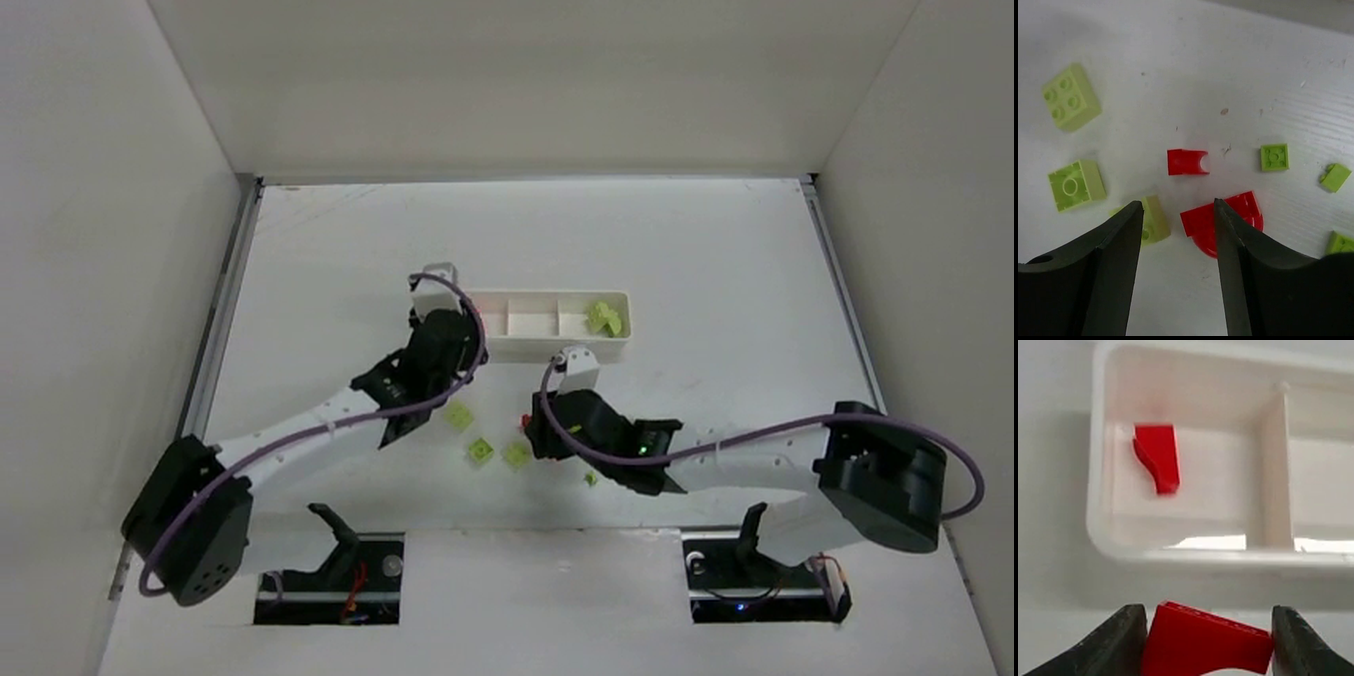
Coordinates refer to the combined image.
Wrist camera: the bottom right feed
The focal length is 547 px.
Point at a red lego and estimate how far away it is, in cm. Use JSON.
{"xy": [1156, 457], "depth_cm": 26.4}
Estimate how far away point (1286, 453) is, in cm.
25.7
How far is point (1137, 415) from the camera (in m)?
0.275
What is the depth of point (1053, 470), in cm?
27.0
